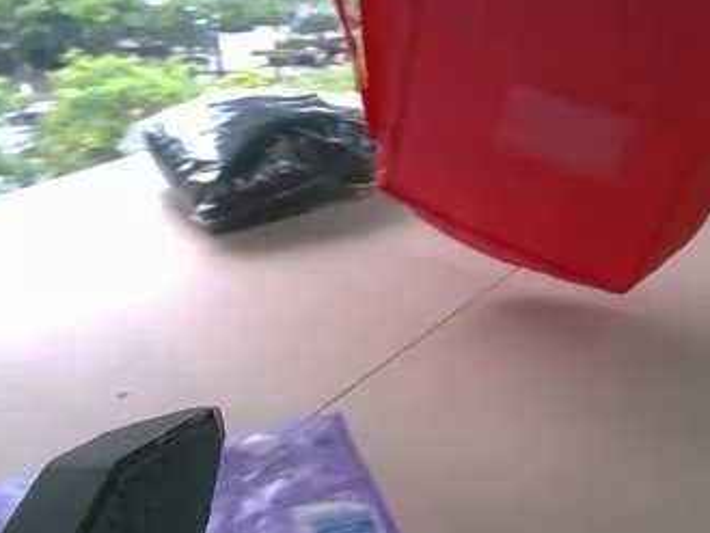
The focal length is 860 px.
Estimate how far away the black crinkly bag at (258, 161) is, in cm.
62.5
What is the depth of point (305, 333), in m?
0.474
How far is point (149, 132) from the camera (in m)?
0.625
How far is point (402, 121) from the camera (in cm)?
41.1
